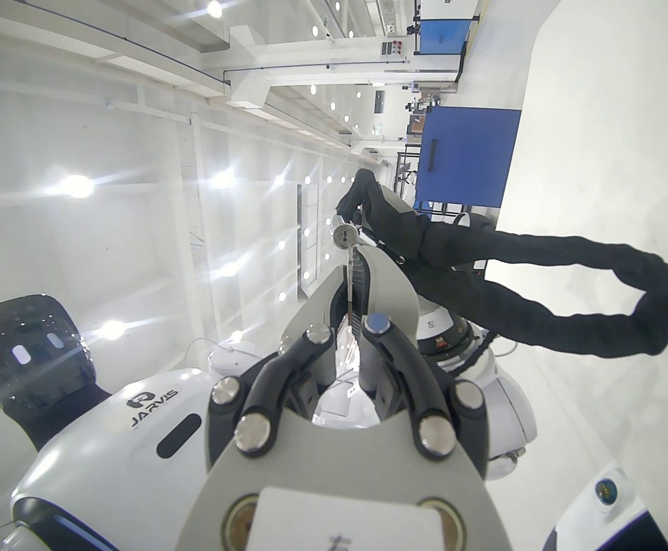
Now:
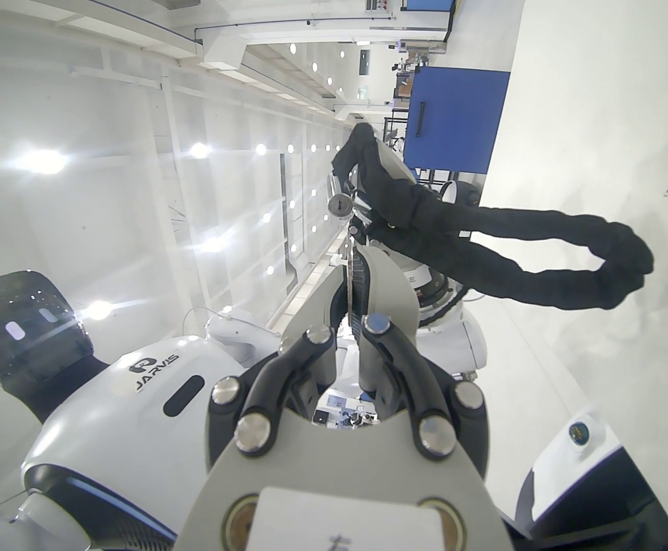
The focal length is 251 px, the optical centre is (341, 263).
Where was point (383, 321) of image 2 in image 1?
moved
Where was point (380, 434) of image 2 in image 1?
on the gripper
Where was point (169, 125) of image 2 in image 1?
[195, 157]
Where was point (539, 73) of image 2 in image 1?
[550, 113]
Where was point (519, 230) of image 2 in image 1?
moved
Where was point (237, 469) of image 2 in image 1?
on the gripper
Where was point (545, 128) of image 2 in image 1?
[558, 167]
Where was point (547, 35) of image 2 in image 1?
[557, 76]
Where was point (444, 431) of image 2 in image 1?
on the gripper
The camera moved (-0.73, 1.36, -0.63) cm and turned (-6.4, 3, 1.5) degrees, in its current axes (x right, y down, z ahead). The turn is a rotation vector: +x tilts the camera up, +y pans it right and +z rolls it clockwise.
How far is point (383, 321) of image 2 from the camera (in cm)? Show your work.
Same point in image 1: it moved, so can't triangulate
Depth by eye ~ 10.0 cm
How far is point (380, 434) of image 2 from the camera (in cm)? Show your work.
Same point in image 1: it moves with the camera, so can't triangulate
Depth by eye ~ 6.5 cm
